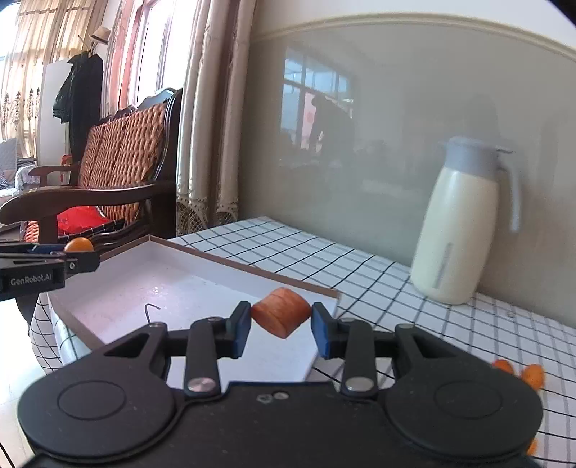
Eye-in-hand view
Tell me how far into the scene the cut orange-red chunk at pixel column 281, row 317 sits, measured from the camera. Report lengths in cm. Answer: Looks like 12.3 centimeters.
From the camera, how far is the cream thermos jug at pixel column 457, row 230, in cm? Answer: About 34.9 centimeters.
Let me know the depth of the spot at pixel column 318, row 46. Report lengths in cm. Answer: About 54.0 centimeters from the camera.
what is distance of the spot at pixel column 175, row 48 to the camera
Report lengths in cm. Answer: Around 108.1 centimeters.
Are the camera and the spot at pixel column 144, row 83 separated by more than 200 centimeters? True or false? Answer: false
